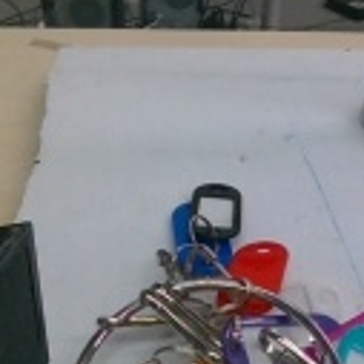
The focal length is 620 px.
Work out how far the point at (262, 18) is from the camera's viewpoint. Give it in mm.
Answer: 1930 millimeters
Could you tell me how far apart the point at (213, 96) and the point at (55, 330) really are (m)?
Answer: 0.188 meters
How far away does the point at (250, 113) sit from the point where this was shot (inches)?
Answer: 13.9 inches
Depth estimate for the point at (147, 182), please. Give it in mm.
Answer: 299 millimeters
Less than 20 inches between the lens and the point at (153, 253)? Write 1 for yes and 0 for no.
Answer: 1
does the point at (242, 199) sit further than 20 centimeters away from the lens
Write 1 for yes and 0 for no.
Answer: 1
